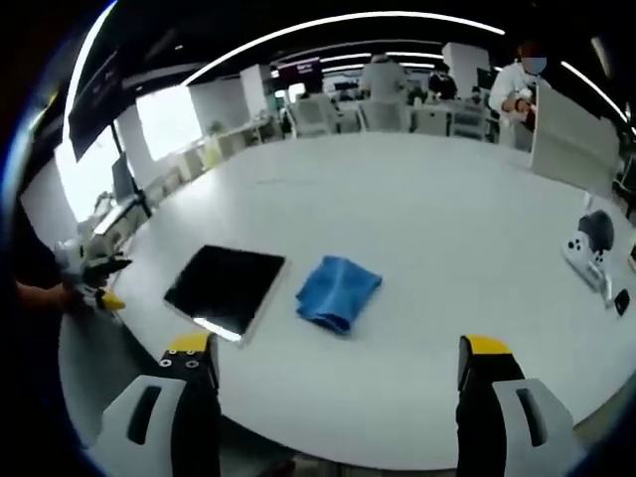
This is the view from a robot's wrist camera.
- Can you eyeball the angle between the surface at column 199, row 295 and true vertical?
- around 89°
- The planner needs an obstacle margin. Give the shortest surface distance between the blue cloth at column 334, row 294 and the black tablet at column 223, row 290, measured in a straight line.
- around 50 mm
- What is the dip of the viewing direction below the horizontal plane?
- around 39°
